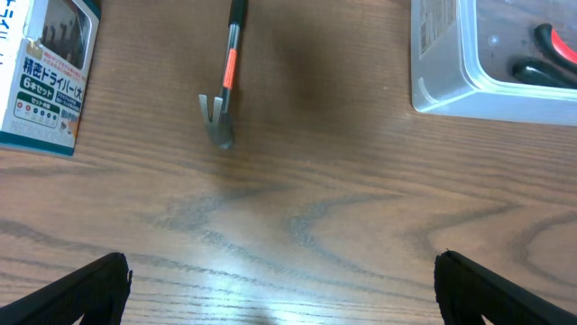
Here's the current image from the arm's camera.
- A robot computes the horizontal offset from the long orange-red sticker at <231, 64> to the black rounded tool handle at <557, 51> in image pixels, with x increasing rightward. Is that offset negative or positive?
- positive
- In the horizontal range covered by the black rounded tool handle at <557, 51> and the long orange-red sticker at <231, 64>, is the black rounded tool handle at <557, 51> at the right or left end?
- right
